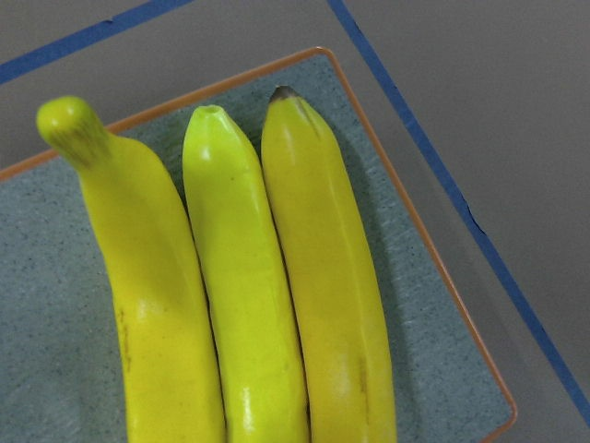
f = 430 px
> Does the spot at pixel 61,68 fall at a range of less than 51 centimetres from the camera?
Yes.
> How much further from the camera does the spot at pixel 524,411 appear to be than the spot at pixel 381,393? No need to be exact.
11 centimetres.
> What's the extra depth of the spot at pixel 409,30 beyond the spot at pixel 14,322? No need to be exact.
12 centimetres.
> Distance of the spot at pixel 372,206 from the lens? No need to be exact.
21 centimetres.
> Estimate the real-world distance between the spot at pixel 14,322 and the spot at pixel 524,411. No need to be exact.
30 centimetres.
